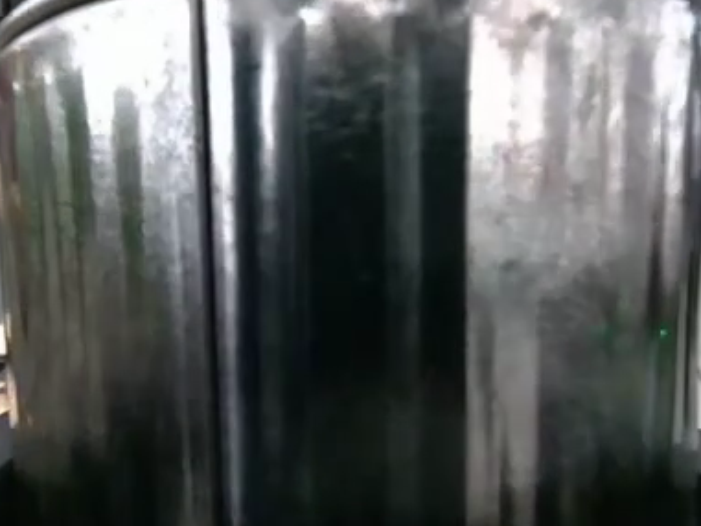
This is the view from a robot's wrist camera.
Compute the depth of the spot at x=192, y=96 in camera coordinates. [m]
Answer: 0.057 meters
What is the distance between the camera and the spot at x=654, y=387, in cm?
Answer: 6.4 centimeters
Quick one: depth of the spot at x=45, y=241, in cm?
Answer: 6.1 centimeters
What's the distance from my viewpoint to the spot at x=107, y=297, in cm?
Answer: 5.9 centimeters
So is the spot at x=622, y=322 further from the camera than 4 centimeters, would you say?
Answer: yes
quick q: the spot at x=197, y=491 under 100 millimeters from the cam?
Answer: yes
